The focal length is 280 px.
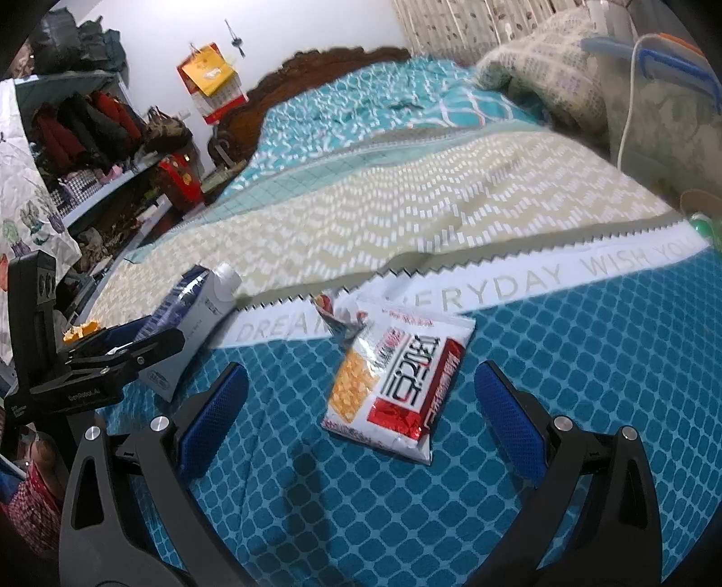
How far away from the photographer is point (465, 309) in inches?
6.29

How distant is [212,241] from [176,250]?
0.410ft

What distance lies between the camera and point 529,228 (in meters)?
0.191

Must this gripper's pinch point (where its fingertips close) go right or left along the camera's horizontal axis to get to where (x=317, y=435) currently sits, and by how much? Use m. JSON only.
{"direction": "left", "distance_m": 0.024}

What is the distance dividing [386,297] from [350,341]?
4.9cm

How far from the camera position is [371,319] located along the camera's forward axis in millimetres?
153

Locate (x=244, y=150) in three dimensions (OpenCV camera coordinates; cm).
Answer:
(-93.5, -112.2, 190.0)

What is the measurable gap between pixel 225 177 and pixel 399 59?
165.7 cm

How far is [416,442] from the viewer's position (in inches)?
4.13

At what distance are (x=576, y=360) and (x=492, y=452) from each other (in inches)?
2.54

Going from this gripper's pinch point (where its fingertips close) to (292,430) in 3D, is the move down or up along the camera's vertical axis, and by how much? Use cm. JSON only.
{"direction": "down", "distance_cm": 4.2}

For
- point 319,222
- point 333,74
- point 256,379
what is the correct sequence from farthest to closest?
point 333,74 → point 319,222 → point 256,379

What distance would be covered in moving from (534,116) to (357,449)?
73.9 centimetres

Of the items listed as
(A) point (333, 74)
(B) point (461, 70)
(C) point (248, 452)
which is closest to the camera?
(C) point (248, 452)

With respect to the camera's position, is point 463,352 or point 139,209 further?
point 139,209

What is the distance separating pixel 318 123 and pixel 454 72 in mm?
916

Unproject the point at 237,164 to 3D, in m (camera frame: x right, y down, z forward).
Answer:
(-0.948, -0.971, 1.842)

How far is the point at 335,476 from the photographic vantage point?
11.2 centimetres

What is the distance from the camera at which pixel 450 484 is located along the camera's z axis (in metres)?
0.094

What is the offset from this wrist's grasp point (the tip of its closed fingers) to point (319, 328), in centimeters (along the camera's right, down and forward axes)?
(-3.0, -1.0, 6.1)

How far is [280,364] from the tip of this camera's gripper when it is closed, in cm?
7.3

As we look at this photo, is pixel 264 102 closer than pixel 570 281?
No

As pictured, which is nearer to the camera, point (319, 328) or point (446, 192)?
point (319, 328)

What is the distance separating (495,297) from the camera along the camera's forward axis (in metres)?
0.158

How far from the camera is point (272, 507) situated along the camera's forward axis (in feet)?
0.344

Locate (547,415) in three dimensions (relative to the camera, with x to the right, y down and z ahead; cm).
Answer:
(5.7, 3.8, 6.4)

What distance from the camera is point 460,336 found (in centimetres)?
14.0
